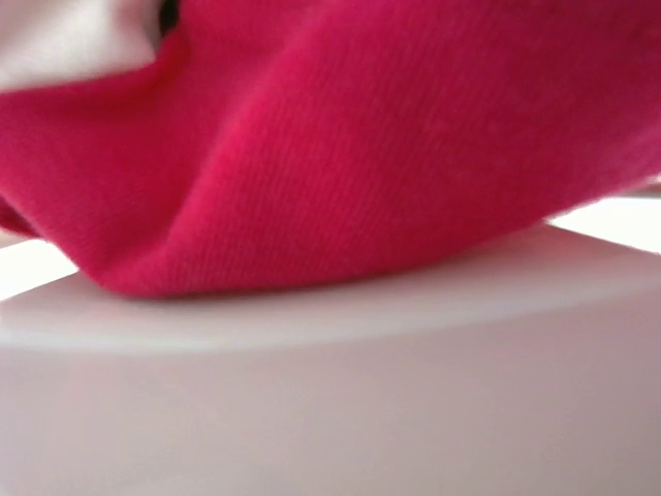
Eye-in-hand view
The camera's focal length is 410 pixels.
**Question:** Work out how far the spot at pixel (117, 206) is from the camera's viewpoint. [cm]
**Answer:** About 8.6 cm from the camera.

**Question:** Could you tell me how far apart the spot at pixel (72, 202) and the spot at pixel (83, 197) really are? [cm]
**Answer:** approx 0.2 cm

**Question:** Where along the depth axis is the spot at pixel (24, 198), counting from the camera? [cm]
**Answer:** Depth: 8.3 cm.

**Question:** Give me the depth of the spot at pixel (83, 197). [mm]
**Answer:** Estimated at 85 mm.

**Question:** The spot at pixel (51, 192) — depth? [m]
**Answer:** Its depth is about 0.084 m.

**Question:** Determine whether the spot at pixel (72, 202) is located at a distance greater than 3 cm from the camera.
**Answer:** yes

